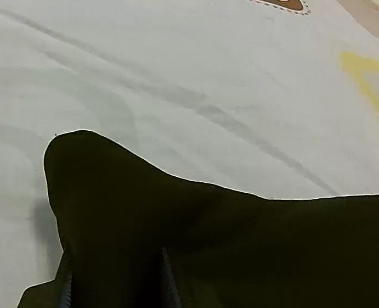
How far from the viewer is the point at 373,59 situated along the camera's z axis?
0.391 meters

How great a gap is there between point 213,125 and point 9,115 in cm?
12.1

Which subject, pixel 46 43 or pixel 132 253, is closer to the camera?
pixel 132 253

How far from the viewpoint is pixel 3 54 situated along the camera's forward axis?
19.4 cm

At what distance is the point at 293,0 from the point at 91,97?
0.353m

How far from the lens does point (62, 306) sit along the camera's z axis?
0.259ft

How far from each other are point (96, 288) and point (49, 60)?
163 millimetres

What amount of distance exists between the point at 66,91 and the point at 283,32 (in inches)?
9.65

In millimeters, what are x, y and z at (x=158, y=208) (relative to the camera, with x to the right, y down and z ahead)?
(-10, 18, 112)

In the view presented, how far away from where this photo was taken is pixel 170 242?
0.363 feet

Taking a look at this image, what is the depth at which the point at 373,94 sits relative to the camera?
12.71 inches

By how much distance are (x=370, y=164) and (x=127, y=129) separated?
0.626 feet

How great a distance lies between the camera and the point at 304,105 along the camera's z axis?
258 mm

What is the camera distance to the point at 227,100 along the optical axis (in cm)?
22.8

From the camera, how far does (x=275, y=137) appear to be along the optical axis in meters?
0.221

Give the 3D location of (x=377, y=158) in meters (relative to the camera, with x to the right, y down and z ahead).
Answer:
(0.159, 0.001, 0.252)

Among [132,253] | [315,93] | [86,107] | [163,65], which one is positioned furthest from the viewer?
[315,93]

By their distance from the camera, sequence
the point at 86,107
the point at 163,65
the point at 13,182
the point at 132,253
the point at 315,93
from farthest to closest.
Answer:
1. the point at 315,93
2. the point at 163,65
3. the point at 86,107
4. the point at 13,182
5. the point at 132,253

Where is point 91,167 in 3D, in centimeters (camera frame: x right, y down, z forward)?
(-3.4, 0.4, 11.2)

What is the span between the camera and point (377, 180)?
0.235 metres

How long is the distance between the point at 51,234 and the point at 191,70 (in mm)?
152

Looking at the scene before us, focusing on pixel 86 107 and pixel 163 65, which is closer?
pixel 86 107

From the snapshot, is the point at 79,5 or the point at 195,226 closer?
the point at 195,226
